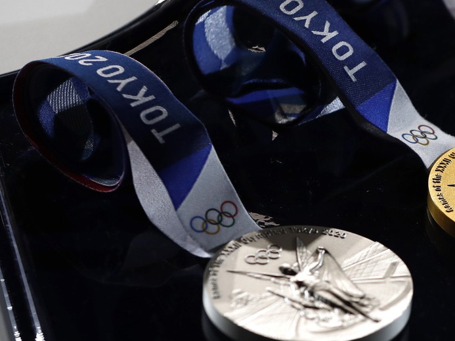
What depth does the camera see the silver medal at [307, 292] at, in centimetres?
69.4 centimetres.
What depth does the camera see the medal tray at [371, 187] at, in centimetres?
78.1 centimetres.
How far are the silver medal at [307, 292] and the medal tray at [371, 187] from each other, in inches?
3.9 inches.
